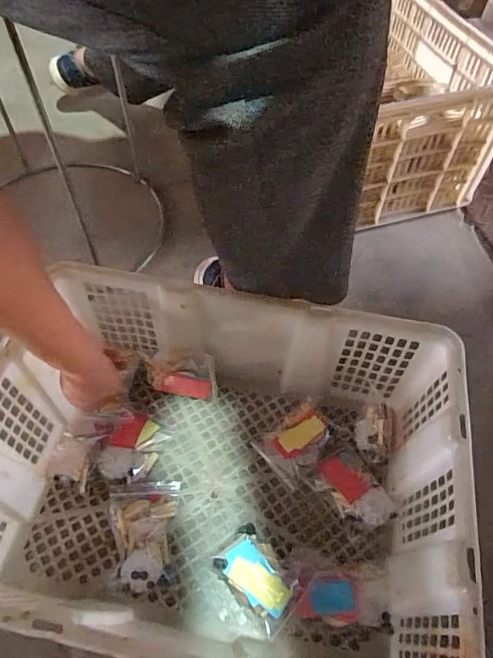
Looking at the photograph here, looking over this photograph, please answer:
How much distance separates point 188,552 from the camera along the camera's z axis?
523 millimetres

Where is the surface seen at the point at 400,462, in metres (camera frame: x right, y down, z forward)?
(0.185, 0.160, 0.552)

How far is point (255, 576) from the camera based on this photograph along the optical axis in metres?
0.481

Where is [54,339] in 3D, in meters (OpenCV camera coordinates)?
(-0.169, 0.010, 0.406)

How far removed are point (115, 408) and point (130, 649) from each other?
301mm

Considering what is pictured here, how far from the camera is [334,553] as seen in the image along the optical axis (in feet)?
1.702

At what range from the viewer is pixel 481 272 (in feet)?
2.529

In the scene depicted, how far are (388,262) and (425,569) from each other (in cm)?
48.7

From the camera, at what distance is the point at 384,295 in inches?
29.37

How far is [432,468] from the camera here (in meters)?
0.474

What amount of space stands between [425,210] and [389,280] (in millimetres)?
175

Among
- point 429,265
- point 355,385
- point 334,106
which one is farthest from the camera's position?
point 429,265

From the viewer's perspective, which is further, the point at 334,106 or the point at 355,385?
the point at 355,385

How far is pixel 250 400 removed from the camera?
63.3 centimetres

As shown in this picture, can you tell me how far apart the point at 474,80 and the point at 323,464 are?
67.5 cm

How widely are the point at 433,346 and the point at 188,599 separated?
384 mm

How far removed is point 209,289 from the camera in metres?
0.527

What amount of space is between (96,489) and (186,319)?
9.08 inches

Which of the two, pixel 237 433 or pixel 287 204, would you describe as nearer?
pixel 287 204

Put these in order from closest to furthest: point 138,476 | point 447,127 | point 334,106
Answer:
point 334,106 < point 138,476 < point 447,127

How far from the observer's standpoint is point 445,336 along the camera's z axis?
0.493 m

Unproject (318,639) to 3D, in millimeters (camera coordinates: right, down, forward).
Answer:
(76, 325, 484)
